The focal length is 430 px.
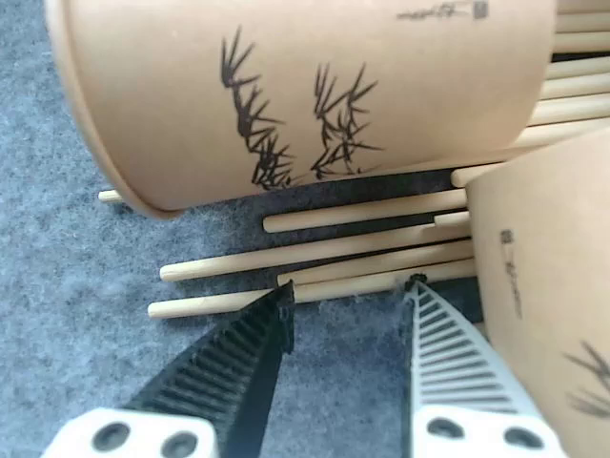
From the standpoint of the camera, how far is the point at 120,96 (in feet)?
0.266

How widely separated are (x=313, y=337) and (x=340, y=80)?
84 mm

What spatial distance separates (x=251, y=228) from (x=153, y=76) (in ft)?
0.237

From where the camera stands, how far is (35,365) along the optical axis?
15.6cm

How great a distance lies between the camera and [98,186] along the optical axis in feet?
0.519

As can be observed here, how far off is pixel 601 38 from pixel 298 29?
0.337ft

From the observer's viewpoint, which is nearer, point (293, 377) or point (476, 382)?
point (476, 382)

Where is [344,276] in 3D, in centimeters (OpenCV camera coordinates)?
(1.3, 1.5, 13.5)

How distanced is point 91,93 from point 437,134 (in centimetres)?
7.2

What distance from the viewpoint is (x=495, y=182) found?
9.0 centimetres

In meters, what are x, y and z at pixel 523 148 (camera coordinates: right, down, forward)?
(0.064, -0.023, 0.127)

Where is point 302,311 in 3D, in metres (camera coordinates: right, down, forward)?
(-0.001, 0.027, 0.140)

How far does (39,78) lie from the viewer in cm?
16.8

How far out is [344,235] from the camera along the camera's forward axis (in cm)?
14.0

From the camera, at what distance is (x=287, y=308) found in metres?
0.120

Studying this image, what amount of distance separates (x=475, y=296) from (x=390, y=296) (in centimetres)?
2.5

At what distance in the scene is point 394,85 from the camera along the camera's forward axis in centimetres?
8.7

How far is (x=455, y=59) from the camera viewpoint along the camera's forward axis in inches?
3.35

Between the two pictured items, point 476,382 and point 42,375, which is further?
point 42,375

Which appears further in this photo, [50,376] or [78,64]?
[50,376]

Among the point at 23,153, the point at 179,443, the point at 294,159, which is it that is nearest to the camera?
the point at 179,443

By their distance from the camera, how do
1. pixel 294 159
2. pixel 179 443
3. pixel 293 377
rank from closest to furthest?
pixel 179 443, pixel 294 159, pixel 293 377

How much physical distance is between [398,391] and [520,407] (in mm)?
60
